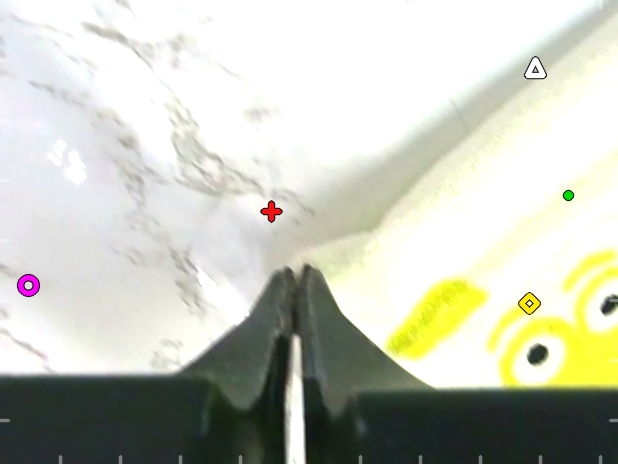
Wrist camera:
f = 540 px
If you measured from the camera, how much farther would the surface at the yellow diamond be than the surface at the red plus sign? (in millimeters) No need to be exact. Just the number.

38

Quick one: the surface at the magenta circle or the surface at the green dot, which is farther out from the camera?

surface at the green dot

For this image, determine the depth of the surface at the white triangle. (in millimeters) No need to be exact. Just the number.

168

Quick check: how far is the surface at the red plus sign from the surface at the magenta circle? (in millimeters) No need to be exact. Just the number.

71

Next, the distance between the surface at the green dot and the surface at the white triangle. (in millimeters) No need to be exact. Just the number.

46

